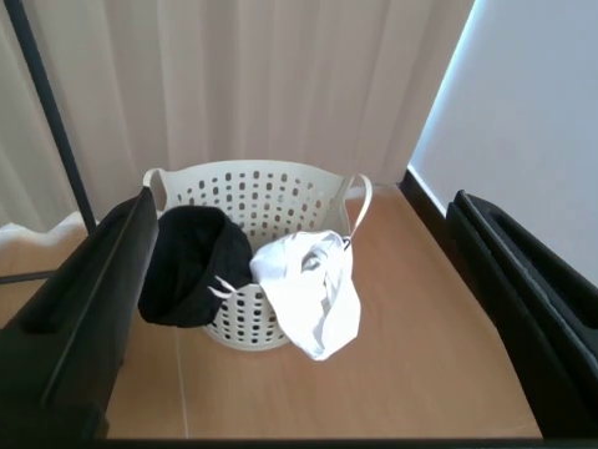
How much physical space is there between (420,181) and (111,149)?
0.970 metres

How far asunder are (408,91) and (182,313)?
0.911m

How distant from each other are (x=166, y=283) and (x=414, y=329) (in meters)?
0.681

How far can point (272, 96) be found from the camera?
3.490 feet

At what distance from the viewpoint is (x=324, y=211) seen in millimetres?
1014

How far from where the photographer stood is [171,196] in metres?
0.885

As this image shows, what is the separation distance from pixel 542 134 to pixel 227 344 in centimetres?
87.2

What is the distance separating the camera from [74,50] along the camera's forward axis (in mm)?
827

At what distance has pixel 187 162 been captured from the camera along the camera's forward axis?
1.139 metres

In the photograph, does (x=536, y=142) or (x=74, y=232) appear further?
(x=74, y=232)

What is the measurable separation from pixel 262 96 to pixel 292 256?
494 mm

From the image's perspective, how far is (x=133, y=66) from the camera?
907mm

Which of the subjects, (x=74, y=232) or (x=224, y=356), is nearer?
(x=224, y=356)

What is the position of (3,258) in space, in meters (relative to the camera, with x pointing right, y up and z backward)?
(-0.838, -0.097, -1.085)

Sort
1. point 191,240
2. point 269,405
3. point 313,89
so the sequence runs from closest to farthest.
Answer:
1. point 191,240
2. point 269,405
3. point 313,89

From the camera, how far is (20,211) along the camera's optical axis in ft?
3.456

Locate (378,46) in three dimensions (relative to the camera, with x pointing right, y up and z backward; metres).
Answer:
(0.202, 0.461, -1.065)

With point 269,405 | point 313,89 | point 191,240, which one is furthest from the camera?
point 313,89

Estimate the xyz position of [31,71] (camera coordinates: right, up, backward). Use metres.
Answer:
(-0.415, 0.237, -0.599)

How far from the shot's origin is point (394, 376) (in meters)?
0.993

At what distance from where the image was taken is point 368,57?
107.8cm

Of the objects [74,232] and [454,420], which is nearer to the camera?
[454,420]

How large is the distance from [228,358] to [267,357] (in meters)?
0.093
